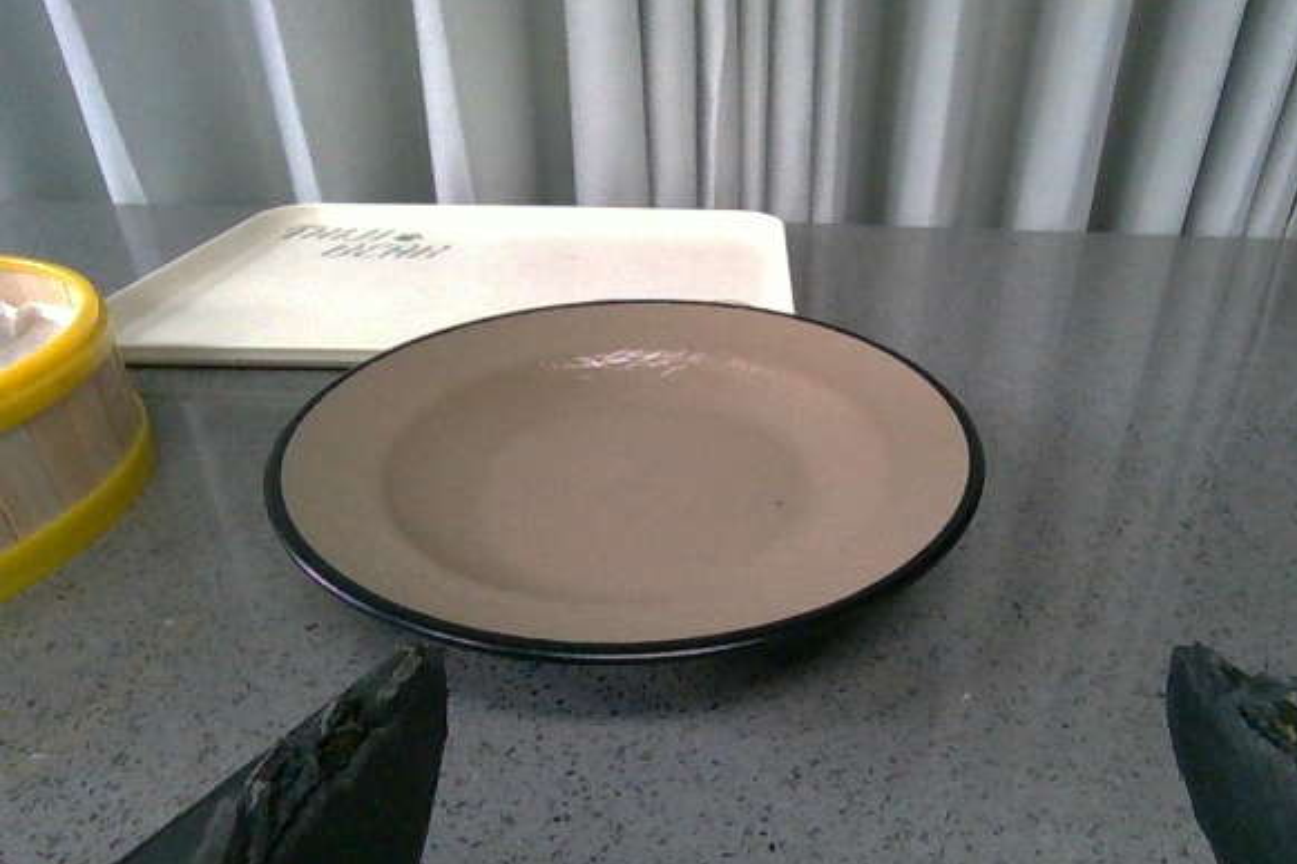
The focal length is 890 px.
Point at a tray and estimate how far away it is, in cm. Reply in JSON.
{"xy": [309, 282], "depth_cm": 55.9}
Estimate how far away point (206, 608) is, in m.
0.29
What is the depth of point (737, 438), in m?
0.34
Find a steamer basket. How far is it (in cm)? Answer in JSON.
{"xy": [77, 443], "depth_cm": 30.7}
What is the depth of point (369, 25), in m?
0.67
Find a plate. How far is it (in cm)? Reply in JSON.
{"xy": [632, 481], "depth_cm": 32.2}
